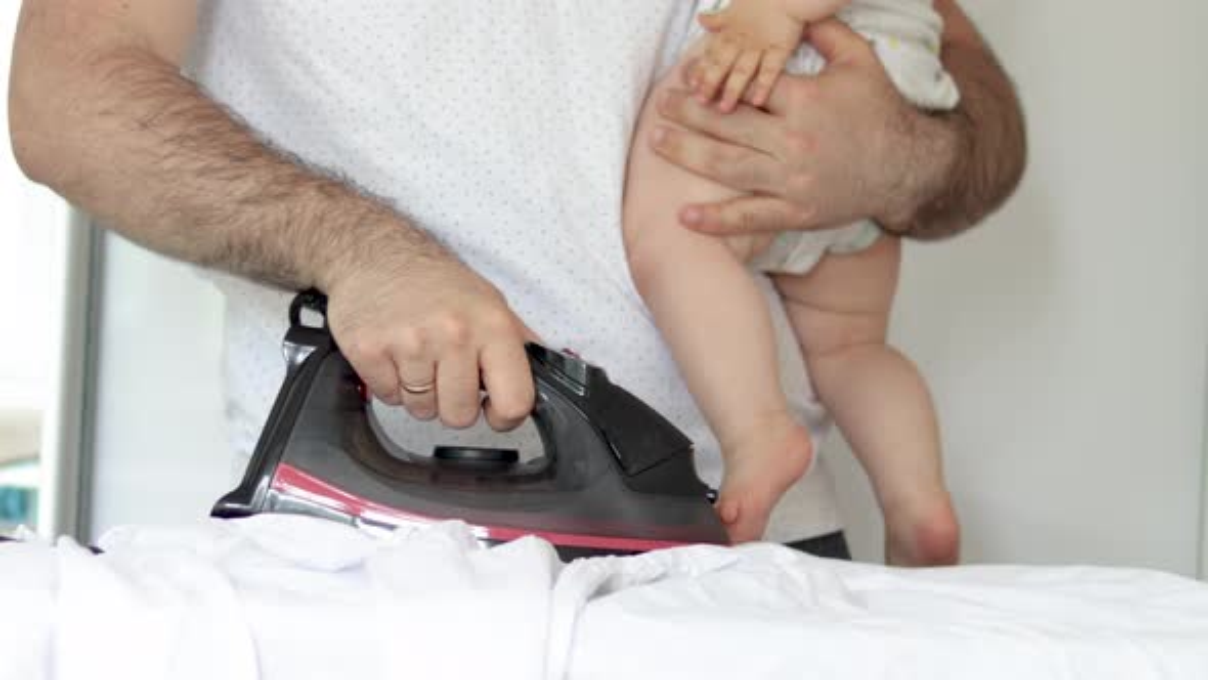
Any idea how wide the steam iron is? [metres] Reply in plain English.
Answer:
Approximately 0.11 meters.
